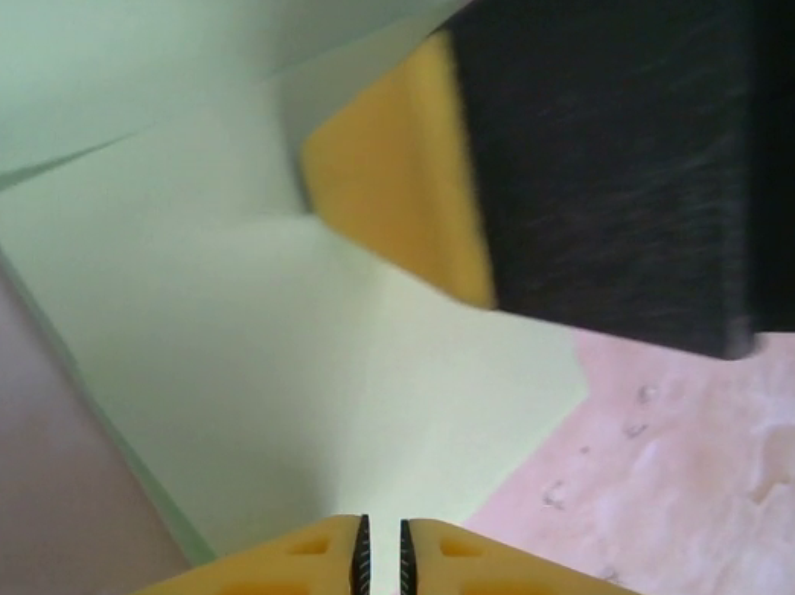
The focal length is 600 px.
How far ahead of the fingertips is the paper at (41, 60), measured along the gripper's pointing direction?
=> About 2 cm, forward only.
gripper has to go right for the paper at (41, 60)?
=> nope
